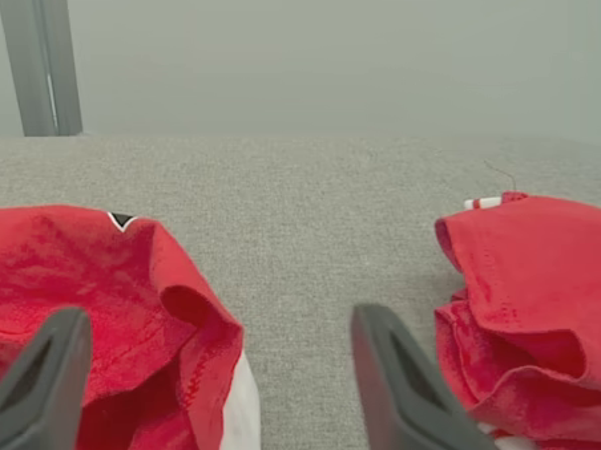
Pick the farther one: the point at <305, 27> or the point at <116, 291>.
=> The point at <305, 27>.
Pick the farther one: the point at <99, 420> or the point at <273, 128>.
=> The point at <273, 128>.
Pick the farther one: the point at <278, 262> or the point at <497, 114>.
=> The point at <497, 114>.
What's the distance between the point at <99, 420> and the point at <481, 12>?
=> 67.8 centimetres.
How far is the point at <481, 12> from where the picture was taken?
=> 76.4 centimetres.
